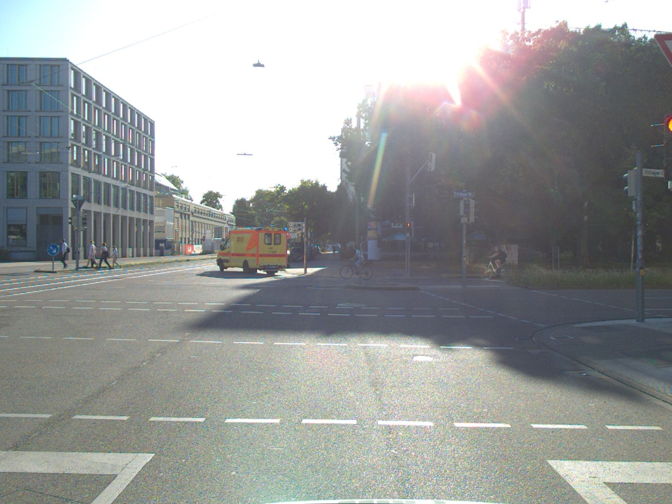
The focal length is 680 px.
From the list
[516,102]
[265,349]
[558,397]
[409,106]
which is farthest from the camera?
[409,106]

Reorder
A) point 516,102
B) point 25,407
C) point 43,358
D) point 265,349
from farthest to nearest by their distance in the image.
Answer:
1. point 516,102
2. point 265,349
3. point 43,358
4. point 25,407

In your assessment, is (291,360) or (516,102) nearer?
(291,360)

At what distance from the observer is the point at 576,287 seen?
24.0 m

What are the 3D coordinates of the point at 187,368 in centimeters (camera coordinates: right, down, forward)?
(-192, 144, 883)

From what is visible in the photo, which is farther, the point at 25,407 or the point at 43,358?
the point at 43,358

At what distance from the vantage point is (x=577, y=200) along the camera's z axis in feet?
161

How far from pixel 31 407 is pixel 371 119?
46.3 metres

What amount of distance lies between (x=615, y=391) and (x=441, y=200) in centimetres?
3663

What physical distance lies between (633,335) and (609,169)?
39416mm

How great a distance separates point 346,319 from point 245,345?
4.41 meters

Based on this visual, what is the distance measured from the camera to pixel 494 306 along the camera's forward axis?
18573 millimetres

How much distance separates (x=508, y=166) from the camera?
4136 centimetres

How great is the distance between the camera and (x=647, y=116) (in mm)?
42429

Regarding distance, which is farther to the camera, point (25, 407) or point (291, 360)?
point (291, 360)

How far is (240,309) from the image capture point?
17.1 metres

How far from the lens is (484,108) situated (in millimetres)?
42680

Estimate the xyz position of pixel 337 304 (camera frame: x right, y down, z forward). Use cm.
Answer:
(4, 138, 1873)

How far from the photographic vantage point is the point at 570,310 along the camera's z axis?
17.5m

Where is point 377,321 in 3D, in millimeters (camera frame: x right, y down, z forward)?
(913, 1452, 14906)

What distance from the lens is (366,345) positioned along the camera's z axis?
11.3m

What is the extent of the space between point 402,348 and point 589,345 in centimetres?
311

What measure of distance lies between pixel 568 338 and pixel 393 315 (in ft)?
16.3
